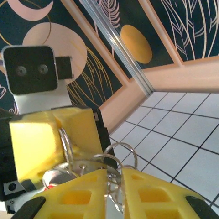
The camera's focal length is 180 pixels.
Depth reading at the surface at x=85, y=181 in centimeters? Round it.
=> 8
The surface at x=23, y=75 or the surface at x=97, y=150: which one is farther away from the camera?
=> surface at x=23, y=75
How far is the surface at x=35, y=156 from where the picture was taken in centimeters? Round it.
=> 9
From where the camera stands, is the surface at x=99, y=31 or the surface at x=215, y=126 closer?
=> surface at x=215, y=126
What depth would a depth sensor at the camera report for the surface at x=197, y=27 in centimeters? Round it.
=> 48
Say how far the surface at x=97, y=150 is from the surface at x=99, y=31. Measure in centimeters. Round it.
=> 77
